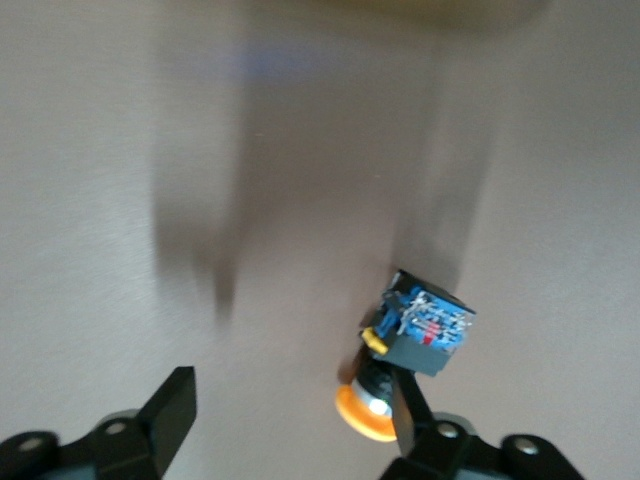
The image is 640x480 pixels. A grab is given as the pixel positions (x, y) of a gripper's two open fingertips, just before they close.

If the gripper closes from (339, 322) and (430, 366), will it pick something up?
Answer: Yes

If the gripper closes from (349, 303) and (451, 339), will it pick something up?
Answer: Yes

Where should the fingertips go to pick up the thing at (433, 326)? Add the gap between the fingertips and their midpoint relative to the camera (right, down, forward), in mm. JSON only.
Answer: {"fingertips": [[339, 290], [455, 356]], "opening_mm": 80, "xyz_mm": [41, 44, 200]}

